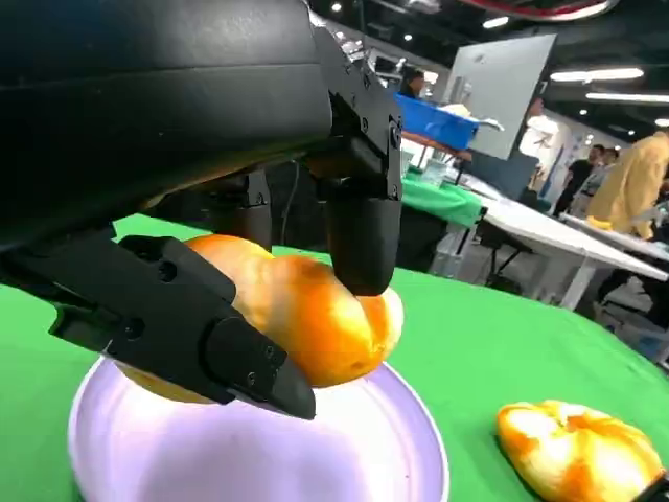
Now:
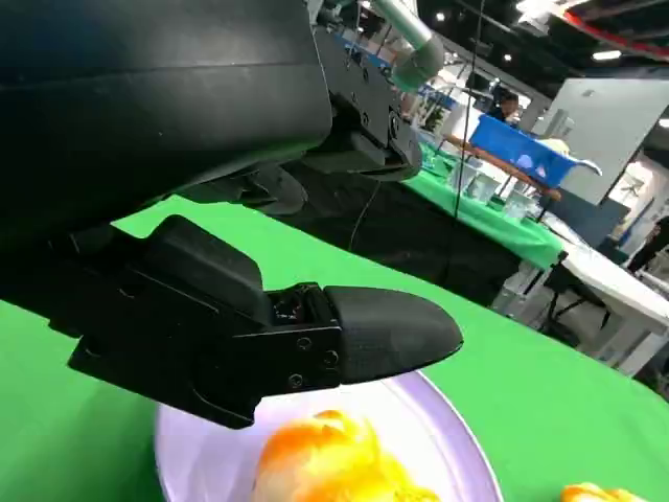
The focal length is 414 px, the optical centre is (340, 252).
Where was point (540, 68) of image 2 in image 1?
[439, 43]
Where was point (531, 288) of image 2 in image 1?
[462, 247]
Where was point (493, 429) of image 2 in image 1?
[430, 375]
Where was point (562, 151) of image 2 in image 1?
[464, 114]
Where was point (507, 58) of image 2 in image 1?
[407, 38]
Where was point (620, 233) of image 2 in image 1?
[541, 184]
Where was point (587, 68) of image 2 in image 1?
[480, 36]
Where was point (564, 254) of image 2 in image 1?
[485, 209]
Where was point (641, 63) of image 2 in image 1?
[525, 25]
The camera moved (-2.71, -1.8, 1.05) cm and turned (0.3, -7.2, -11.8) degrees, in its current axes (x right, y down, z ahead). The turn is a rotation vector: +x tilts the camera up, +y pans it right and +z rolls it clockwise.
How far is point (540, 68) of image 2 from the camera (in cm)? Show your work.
Same point in image 1: (439, 43)
Lens distortion: small
Corrected for the turn = (439, 43) rotated by (-0.3, 7.2, 11.8) degrees = (538, 67)
Parallax in x = 538 - 540 = -2 px, too small to triangulate
Estimated depth ≈ 523.8 cm
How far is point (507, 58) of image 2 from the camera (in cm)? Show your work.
Same point in image 1: (407, 38)
Lens distortion: small
Corrected for the turn = (407, 38) rotated by (-0.3, 7.2, 11.8) degrees = (505, 57)
Parallax in x = 505 - 507 = -2 px, too small to triangulate
Estimated depth ≈ 525.1 cm
